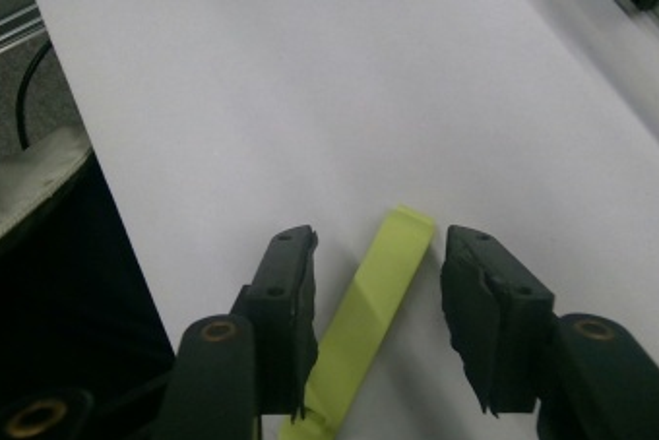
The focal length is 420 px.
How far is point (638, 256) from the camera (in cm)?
10.7
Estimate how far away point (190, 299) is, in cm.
11.7
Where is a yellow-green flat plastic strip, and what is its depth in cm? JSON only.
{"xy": [369, 313], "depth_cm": 10.0}
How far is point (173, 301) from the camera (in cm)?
11.8
